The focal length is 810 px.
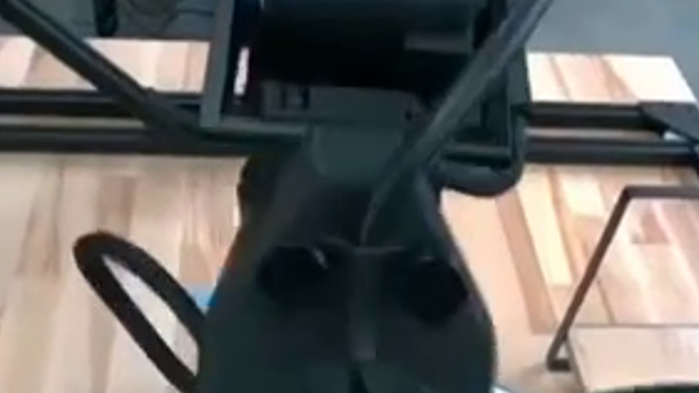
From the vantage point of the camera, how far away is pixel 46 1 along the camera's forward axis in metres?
2.151

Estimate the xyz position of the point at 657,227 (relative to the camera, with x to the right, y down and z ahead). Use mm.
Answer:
(279, 30, 757)

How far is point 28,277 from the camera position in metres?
0.638

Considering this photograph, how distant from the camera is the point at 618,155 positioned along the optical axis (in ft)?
2.644

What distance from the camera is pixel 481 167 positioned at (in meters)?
0.202

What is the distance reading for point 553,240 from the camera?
730 mm

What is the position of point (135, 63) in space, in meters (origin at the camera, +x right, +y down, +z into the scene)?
(-0.229, -0.141, 0.863)

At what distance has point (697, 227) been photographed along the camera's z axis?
0.762m

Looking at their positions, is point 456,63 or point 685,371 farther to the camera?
point 685,371

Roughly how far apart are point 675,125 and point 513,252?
24.3cm

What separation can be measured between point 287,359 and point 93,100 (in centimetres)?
68.3

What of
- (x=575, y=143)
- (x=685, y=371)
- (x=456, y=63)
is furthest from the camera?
(x=575, y=143)

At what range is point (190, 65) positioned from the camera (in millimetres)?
868

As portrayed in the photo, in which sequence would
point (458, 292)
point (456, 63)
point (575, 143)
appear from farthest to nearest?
point (575, 143) → point (456, 63) → point (458, 292)

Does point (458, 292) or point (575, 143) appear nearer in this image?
point (458, 292)

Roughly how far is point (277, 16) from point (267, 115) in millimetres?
27

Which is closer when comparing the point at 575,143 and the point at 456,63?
the point at 456,63

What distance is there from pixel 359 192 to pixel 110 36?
1.849 metres

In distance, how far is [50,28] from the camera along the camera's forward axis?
0.669m

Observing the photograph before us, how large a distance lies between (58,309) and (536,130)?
491 millimetres

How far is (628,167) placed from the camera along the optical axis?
811mm

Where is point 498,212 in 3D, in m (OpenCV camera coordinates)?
(0.134, 0.016, 0.751)

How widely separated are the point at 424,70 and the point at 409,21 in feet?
0.045
